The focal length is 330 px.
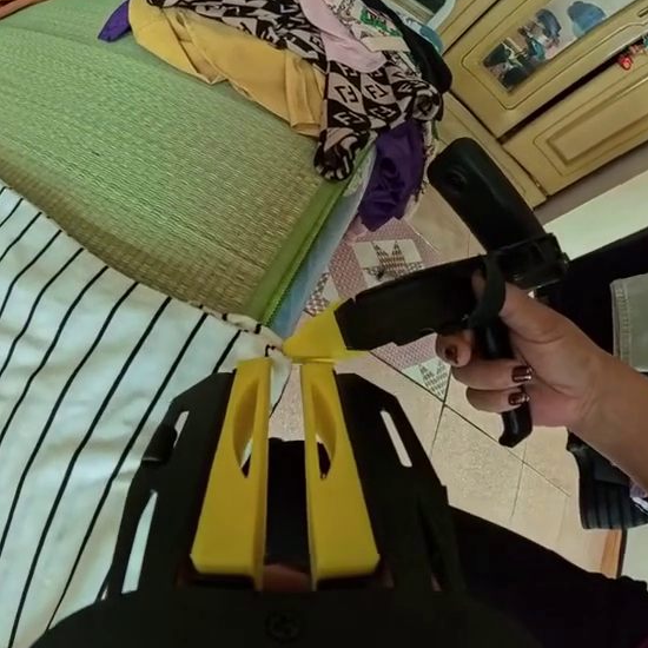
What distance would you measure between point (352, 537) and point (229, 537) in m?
0.027

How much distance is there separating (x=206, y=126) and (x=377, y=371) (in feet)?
2.509

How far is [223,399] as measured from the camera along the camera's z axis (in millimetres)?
96

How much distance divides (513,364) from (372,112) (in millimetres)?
255

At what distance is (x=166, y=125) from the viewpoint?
234 mm

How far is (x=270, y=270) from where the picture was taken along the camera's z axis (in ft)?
0.746

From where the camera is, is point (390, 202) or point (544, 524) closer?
point (390, 202)

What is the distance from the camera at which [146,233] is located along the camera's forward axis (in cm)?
19.6

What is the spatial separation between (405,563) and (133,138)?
305mm

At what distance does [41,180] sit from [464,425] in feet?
3.817

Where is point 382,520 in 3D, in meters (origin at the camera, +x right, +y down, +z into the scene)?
(0.014, 0.043, 0.065)

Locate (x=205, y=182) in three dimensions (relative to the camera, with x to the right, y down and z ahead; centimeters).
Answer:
(-8.6, -10.9, 23.0)

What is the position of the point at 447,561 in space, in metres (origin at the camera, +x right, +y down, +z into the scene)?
(0.029, 0.050, 0.058)

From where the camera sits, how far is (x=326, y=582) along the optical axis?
0.178ft

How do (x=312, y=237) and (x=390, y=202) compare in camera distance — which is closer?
(x=312, y=237)

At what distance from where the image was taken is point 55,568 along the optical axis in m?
0.097

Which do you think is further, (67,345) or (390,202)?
(390,202)

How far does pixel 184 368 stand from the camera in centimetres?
16.0

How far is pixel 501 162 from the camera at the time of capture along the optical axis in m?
1.138

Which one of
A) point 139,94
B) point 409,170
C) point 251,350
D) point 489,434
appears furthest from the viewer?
point 489,434

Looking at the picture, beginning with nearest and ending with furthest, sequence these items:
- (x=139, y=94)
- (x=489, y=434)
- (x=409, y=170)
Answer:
(x=139, y=94) < (x=409, y=170) < (x=489, y=434)

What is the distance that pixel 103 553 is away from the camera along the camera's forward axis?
0.366 feet

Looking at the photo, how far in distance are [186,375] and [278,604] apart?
134 mm
